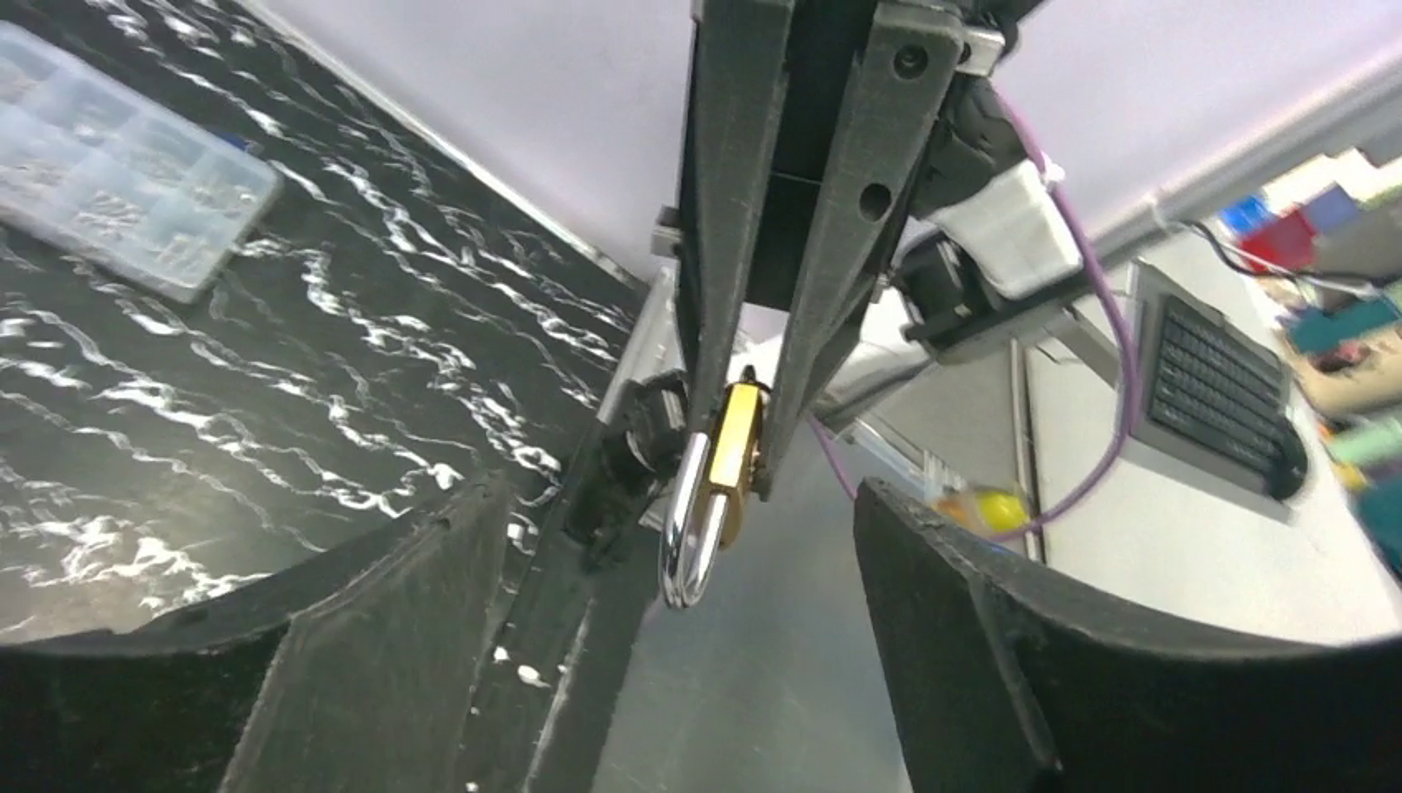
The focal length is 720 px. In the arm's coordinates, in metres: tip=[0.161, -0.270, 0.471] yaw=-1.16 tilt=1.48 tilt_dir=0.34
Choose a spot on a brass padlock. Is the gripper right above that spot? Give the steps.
Brass padlock: at (739, 438)
Going straight down, the gripper lands at: (242, 737)
Error right in the image ≈ 0.023 m
Error up in the image ≈ 0.024 m
Image right, in the arm's axes = (cos(yaw), sin(yaw)) = (cos(-1.16), sin(-1.16)) = (0.399, -0.917)
Image up, in the arm's axes = (-sin(yaw), cos(yaw)) = (0.917, 0.399)
Move = error right · image right + error up · image up = 0.023 · (0.399, -0.917) + 0.024 · (0.917, 0.399) = (0.031, -0.012) m
Goal = tip + move = (0.161, -0.270) + (0.031, -0.012) = (0.192, -0.282) m
Distance to move = √(0.031² + (-0.012)²) = 0.033 m
Lined up (within 0.02 m)? 0.033 ≥ 0.02, so no
